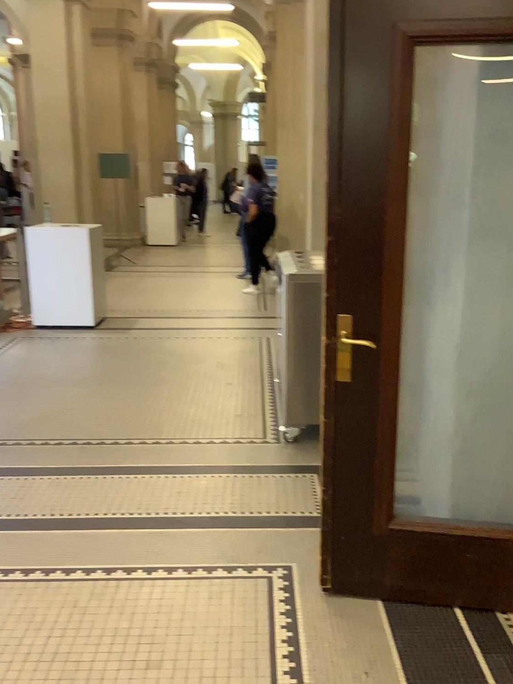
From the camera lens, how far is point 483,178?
2.53 meters

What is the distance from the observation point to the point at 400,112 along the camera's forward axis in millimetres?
2325

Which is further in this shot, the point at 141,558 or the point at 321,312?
the point at 141,558

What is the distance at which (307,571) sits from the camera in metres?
2.90

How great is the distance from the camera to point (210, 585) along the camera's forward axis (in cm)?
282

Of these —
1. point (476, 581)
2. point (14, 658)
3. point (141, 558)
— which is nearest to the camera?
point (14, 658)

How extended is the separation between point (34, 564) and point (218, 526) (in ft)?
2.59

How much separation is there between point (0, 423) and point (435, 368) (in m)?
2.94

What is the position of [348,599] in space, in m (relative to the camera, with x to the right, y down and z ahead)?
(0.35, 0.96, 2.72)

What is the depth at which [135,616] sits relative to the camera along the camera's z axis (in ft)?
8.63

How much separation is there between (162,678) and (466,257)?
1.74 meters

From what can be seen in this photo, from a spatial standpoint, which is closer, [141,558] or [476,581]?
[476,581]

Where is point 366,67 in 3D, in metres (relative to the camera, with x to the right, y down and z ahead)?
(0.35, -0.86, 2.33)

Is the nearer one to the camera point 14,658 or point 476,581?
point 14,658

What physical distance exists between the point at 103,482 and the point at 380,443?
1.74 m

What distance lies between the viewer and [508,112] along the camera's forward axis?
2.46 m

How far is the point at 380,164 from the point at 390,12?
450 millimetres

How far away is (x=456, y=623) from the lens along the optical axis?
2.55 metres

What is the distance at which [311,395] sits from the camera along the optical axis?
3.97m

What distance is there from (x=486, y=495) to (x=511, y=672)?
0.69 m

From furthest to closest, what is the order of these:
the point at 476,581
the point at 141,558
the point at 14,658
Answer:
the point at 141,558 → the point at 476,581 → the point at 14,658

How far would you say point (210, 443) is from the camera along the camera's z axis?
4.27m

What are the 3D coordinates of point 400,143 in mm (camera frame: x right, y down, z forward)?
(460, -631, 2348)
